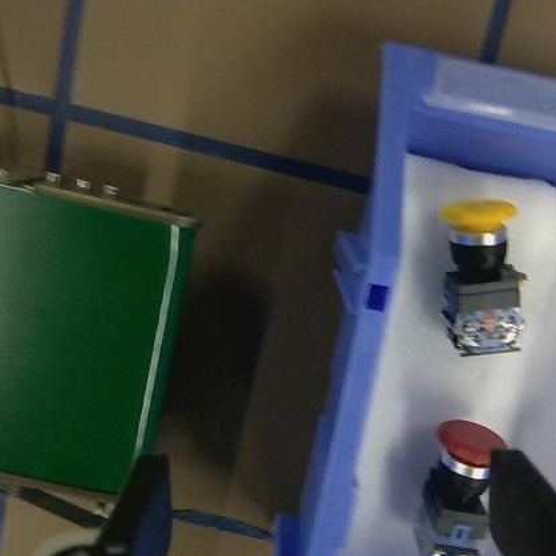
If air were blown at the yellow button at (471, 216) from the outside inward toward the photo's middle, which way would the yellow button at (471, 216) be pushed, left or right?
Left
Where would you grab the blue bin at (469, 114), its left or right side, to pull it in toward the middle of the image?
Left
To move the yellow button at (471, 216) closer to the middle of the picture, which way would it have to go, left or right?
Left
